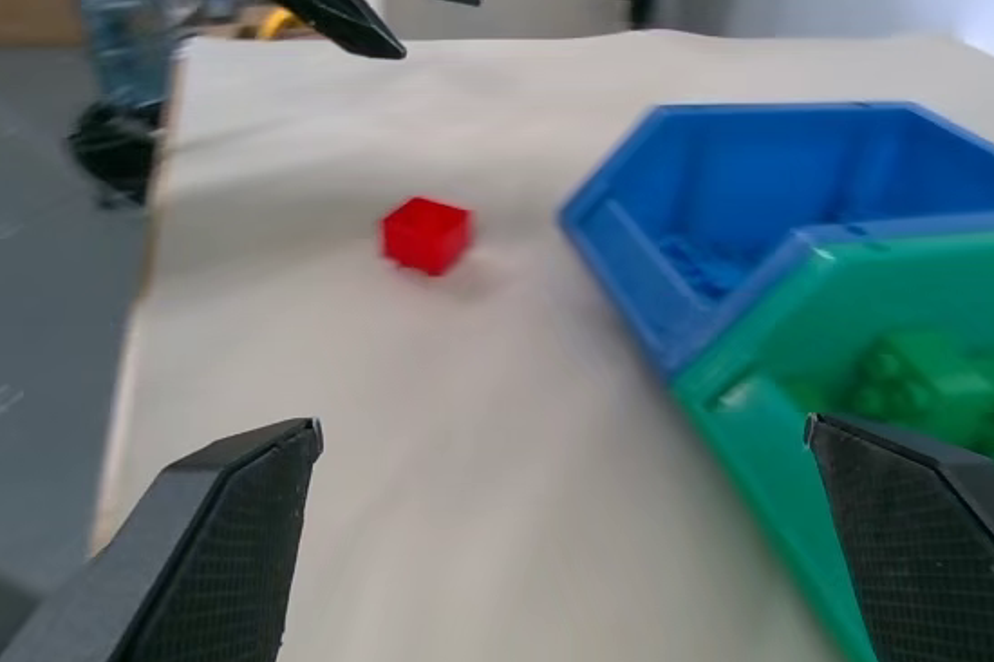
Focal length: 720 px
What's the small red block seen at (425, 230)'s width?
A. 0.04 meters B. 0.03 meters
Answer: A
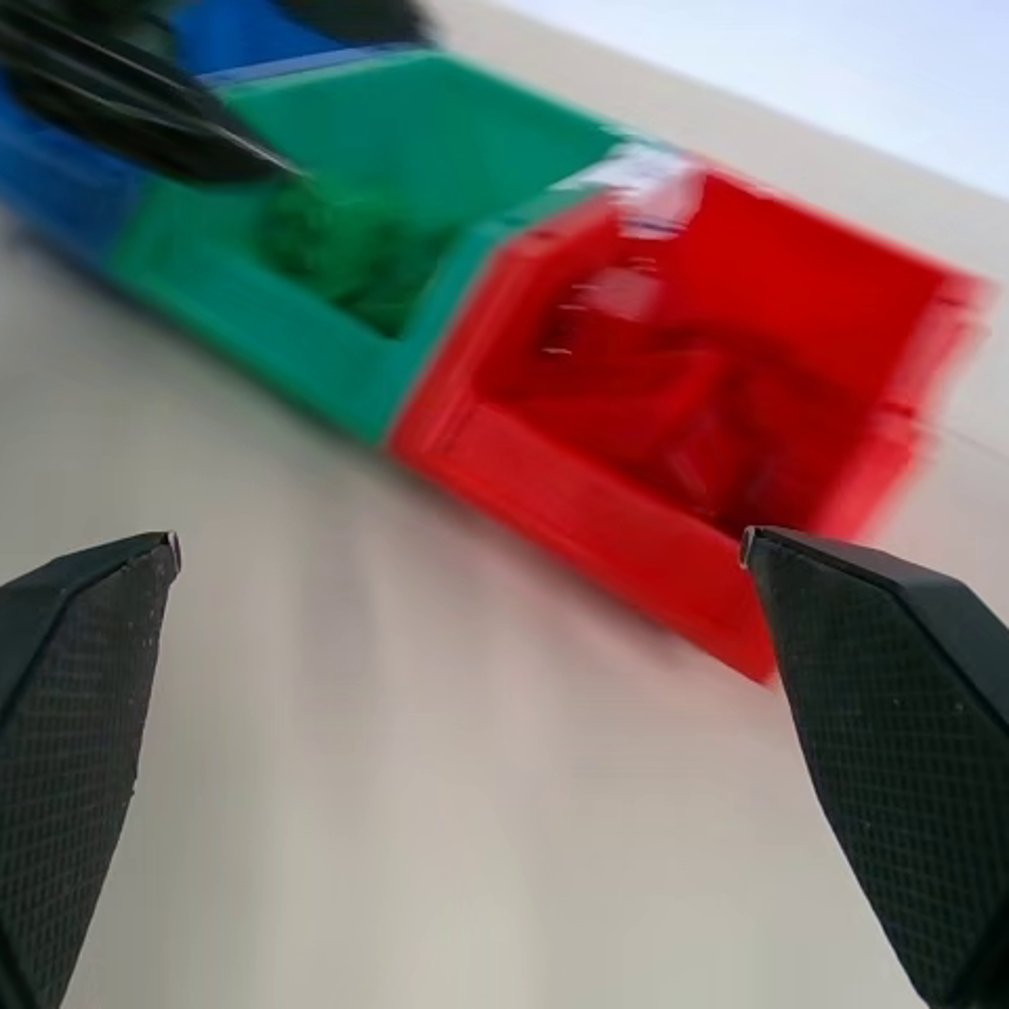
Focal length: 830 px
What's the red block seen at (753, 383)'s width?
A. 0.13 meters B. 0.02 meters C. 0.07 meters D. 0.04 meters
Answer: A
